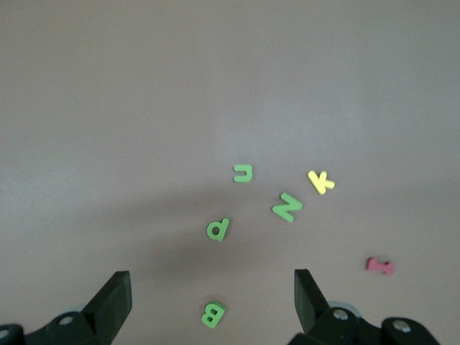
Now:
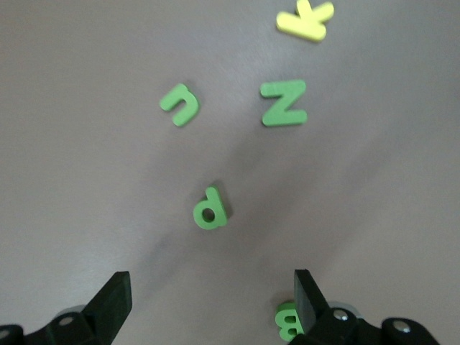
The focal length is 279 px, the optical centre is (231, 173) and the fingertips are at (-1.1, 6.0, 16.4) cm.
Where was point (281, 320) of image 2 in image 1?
[208, 311]
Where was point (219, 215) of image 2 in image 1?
[221, 233]
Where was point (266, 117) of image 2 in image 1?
[275, 207]
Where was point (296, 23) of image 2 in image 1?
[315, 179]
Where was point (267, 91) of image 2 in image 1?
[283, 196]
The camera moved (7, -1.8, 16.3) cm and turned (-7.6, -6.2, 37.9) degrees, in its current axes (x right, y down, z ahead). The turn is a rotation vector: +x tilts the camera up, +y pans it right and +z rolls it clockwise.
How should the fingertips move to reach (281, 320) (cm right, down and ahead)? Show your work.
Same point in image 1: (208, 311)
Lens distortion: small
Without the rotation = (208, 311) rotated by (7.6, 6.2, -37.9) degrees = (311, 248)
Parallax in y = 248 - 320 = -72 px
Pixels from centre = 248 - 173 = 75 px
Depth = (focal length * move down - pixels from centre * move ahead) / parallax = (279 * (-1.8) - 75 * 16.3) / (-72) = (-502.2 - 1222.5) / (-72) = -1724.7 / (-72) = 24.0 cm
Right of the camera = (x - centre x) * depth / focal length = (281 - 231) * 24.0 / 279 = 4.3 cm
Down from the camera = (y - centre y) * depth / focal length = (320 - 173) * 24.0 / 279 = 12.6 cm
From the fingertips = (right, down, depth) - fingertips = (4.3, 12.6, 24.0) - (-1.1, 6.0, 16.4) = (5.4, 6.6, 7.6) cm
If I closed now, would that point be between the fingertips? no
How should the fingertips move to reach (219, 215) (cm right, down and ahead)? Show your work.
Same point in image 1: (221, 233)
Lens distortion: small
Without the rotation = (221, 233) rotated by (7.6, 6.2, -37.9) degrees = (276, 182)
Parallax in x = 276 - 219 = 57 px
Pixels from centre = 276 - 231 = 45 px
Depth = (focal length * move right - pixels from centre * move ahead) / parallax = (279 * 7 - 45 * 16.3) / 57 = (1953 - 733.5) / 57 = 1219.5 / 57 = 21.4 cm
Right of the camera = (x - centre x) * depth / focal length = (219 - 231) * 21.4 / 279 = -0.9 cm
Down from the camera = (y - centre y) * depth / focal length = (215 - 173) * 21.4 / 279 = 3.2 cm
From the fingertips = (right, down, depth) - fingertips = (-0.9, 3.2, 21.4) - (-1.1, 6.0, 16.4) = (0.2, -2.8, 5.0) cm
If I closed now, would that point be between the fingertips? no
